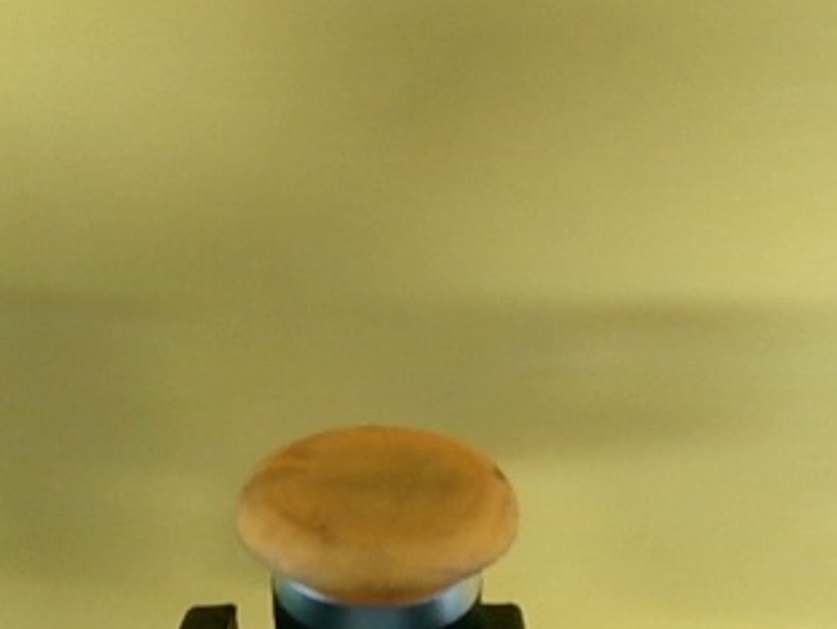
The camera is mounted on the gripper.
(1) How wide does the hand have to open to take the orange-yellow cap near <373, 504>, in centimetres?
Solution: Around 3.8cm
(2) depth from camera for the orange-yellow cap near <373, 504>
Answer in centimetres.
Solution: Around 13.7cm
